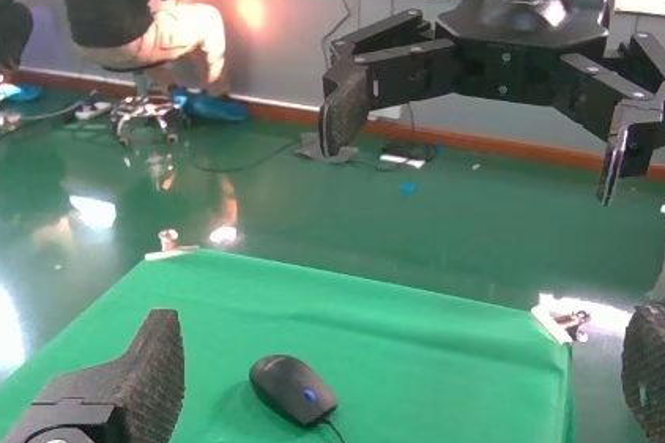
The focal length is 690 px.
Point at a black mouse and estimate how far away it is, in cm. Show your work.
Location: (289, 385)
Opposite edges: (259, 361), (325, 417)
Span in pixels = sqrt((325 - 259)**2 + (417 - 361)**2) = 87 px
Real span ~ 9.5 cm
Depth = focal length * real span / span in pixels = 690 * 9.5 / 87 = 75.3 cm
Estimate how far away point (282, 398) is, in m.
0.72
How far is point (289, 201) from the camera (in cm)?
271.6
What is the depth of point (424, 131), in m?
3.23
